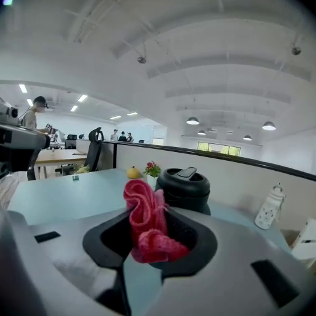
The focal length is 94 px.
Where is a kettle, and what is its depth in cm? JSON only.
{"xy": [185, 185], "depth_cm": 12.6}
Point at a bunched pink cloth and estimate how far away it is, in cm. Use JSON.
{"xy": [147, 226], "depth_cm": 7.7}
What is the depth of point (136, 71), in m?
2.540
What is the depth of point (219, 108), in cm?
379.0
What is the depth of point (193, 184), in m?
0.126
